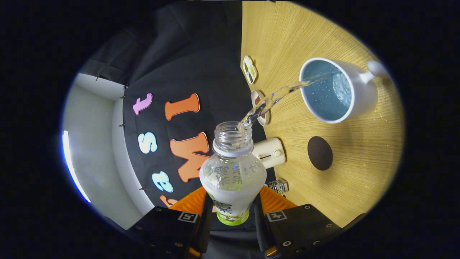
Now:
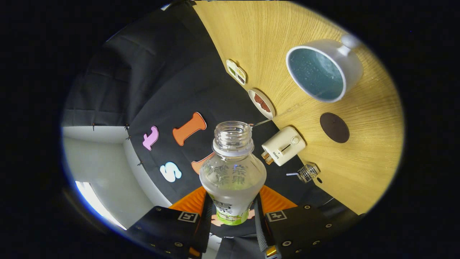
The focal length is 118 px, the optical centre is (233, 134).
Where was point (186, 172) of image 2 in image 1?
[161, 148]
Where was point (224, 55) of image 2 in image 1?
[245, 51]
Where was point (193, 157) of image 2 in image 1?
[174, 134]
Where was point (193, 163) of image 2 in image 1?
[172, 141]
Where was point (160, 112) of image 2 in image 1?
[162, 83]
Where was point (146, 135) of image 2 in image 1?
[139, 99]
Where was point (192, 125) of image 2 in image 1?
[186, 104]
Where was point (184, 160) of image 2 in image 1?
[164, 135]
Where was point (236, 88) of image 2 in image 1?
[242, 84]
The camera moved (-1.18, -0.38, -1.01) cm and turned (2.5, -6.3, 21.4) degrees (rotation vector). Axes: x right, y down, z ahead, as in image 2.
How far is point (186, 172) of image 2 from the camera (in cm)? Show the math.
Match in image 1: (161, 148)
Lens distortion: too large to triangulate
Depth ≈ 84.2 cm
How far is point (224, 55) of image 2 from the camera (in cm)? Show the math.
Match in image 1: (245, 51)
Lens distortion: too large to triangulate
Depth ≈ 48.1 cm
